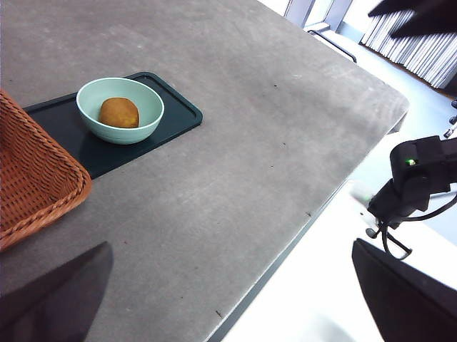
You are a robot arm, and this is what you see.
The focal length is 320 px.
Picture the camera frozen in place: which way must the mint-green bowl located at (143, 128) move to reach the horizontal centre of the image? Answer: right
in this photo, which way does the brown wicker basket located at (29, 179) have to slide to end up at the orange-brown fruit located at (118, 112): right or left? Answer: right
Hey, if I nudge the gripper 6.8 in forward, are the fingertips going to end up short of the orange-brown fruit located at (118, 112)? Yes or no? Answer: yes
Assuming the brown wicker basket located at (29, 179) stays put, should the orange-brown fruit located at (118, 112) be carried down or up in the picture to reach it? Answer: down
